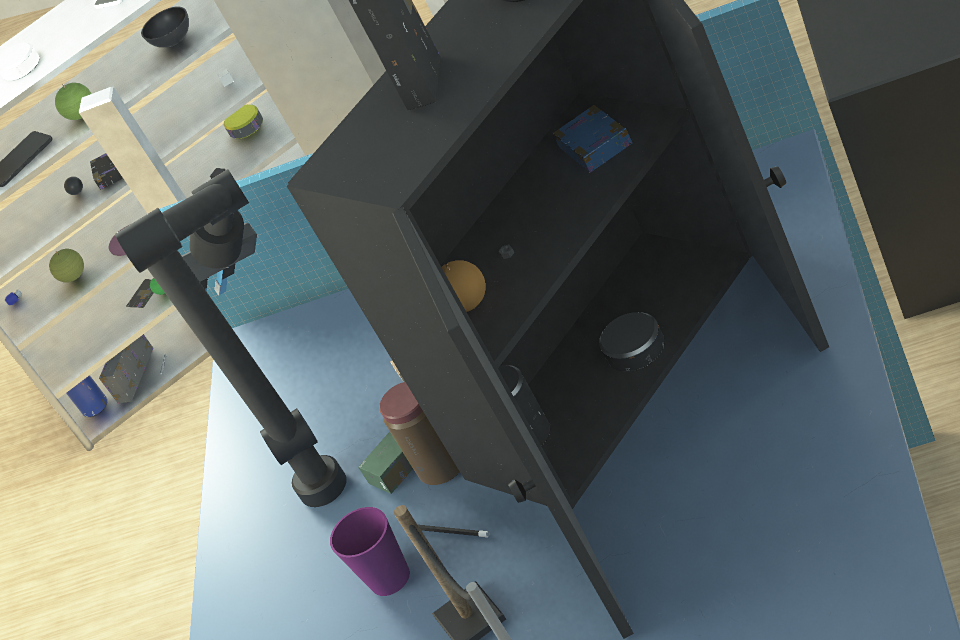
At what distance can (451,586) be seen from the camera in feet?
7.57

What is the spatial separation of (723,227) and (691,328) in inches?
6.19

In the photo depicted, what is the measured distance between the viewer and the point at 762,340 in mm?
2612

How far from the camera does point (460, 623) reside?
8.031 ft

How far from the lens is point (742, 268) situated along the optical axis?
2726 millimetres

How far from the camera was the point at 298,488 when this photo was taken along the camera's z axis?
8.894 feet

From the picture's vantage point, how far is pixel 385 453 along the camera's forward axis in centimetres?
268.7

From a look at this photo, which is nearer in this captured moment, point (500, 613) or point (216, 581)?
point (500, 613)

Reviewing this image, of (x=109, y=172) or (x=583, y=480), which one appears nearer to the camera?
(x=583, y=480)

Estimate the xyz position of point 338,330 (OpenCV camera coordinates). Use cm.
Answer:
(-21.6, 1.6, 298.1)

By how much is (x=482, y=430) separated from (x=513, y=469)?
7.5cm

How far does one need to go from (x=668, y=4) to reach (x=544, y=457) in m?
0.59

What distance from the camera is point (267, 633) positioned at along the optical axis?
2588mm

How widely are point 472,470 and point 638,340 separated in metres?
0.28

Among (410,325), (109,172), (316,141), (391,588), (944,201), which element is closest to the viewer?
(410,325)

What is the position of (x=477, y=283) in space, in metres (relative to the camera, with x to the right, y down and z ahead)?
(-0.003, -0.045, 2.410)

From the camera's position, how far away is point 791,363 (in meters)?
2.56

